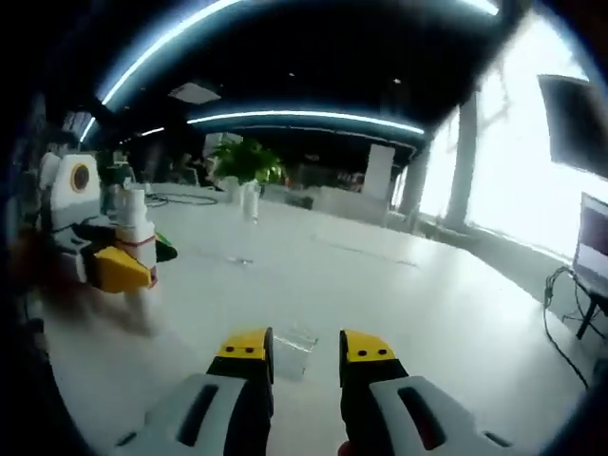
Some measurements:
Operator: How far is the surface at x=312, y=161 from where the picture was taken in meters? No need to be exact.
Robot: approximately 5.0 meters
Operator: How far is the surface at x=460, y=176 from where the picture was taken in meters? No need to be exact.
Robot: approximately 1.9 meters
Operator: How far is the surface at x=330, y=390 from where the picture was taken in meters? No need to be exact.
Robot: approximately 0.1 meters
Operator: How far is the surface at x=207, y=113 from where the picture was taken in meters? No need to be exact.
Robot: approximately 3.7 meters
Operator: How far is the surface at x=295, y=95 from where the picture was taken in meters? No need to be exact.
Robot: approximately 3.1 meters
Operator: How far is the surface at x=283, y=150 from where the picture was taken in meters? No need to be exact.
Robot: approximately 4.9 meters
